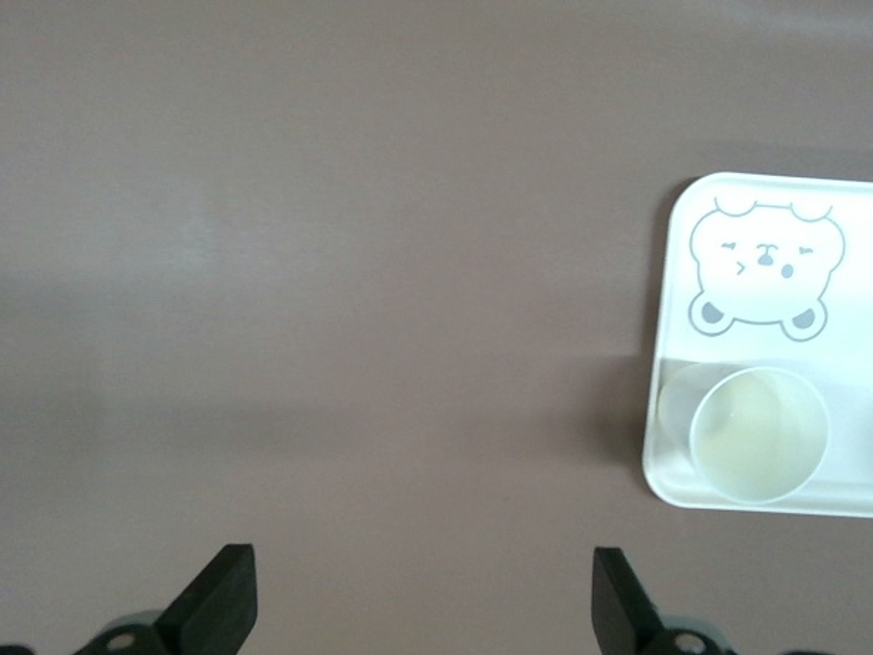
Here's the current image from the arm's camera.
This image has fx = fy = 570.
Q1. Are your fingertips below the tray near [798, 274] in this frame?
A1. Yes.

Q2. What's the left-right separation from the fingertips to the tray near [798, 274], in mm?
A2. 233 mm right.

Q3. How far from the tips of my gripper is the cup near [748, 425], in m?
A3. 0.299 m.

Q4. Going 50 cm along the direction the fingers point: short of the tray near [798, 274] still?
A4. No.

